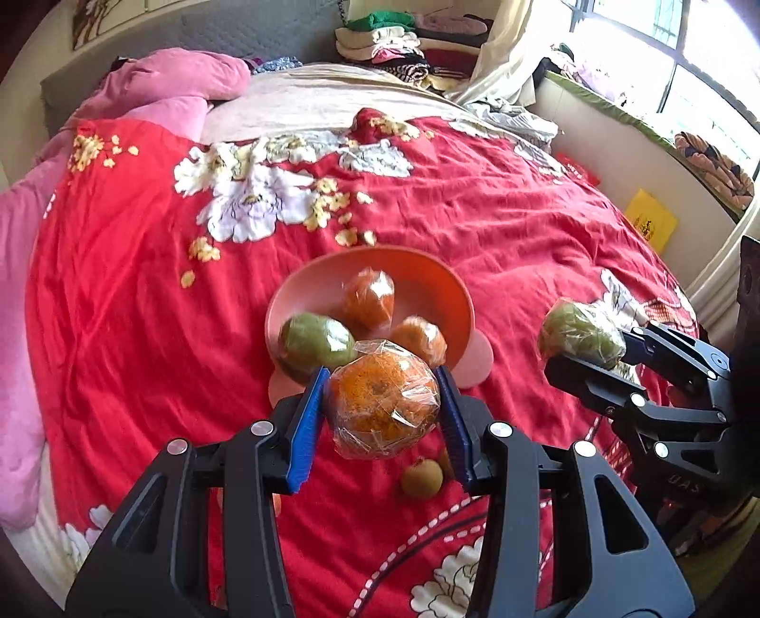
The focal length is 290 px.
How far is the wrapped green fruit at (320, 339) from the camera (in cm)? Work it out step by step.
Physical size ≈ 5.2 cm
Edges: (277, 361), (345, 327)
Size in the image = √((345 − 277)² + (361 − 327)²) = 76 px
Depth = focal length × physical size ÷ size in the image = 290 × 5.2 ÷ 76 = 19.8 cm
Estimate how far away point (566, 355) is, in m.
0.112
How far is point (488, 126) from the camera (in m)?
0.514
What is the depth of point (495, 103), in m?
1.312
